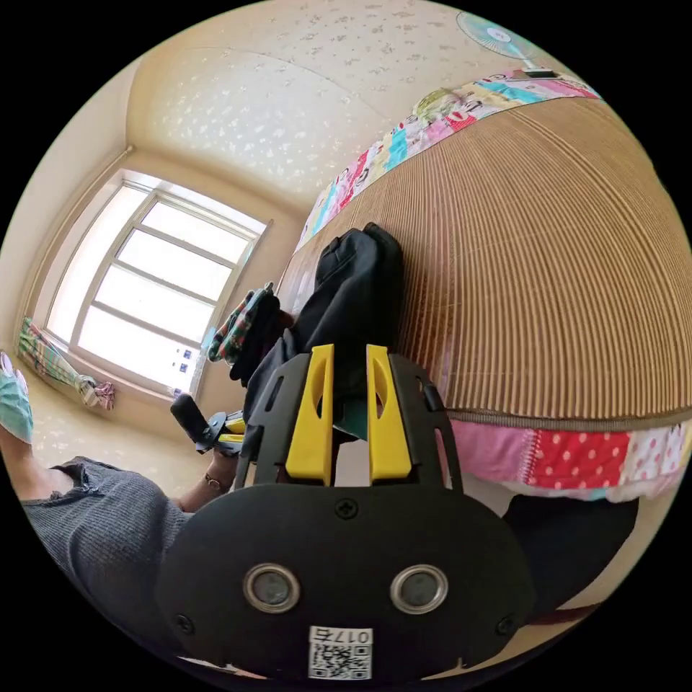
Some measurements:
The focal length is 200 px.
**How much distance separates the camera from the spot at pixel (256, 338)?**
~0.681m

**Determine whether the spot at pixel (220, 250) is located at a distance greater than 0.7m from the camera.**
Yes

**The spot at pixel (463, 259) is how far from the camera?**
~0.269m

**Please determine how far apart the spot at pixel (495, 242) and the spot at pixel (463, 259) are.**
~0.060m

